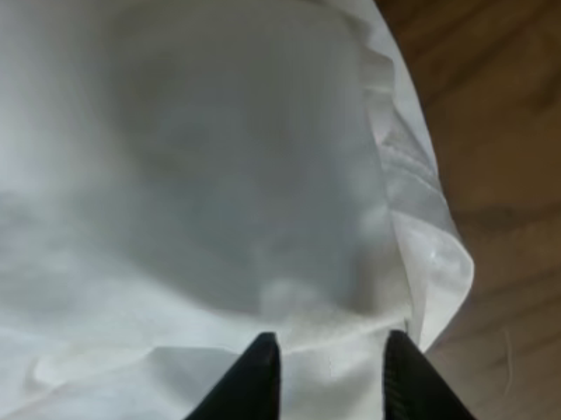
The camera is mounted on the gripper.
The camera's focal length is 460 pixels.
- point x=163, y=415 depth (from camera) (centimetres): 16
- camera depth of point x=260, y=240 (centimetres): 14
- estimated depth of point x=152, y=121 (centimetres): 14
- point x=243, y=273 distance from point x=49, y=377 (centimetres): 7
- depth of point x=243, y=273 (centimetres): 14
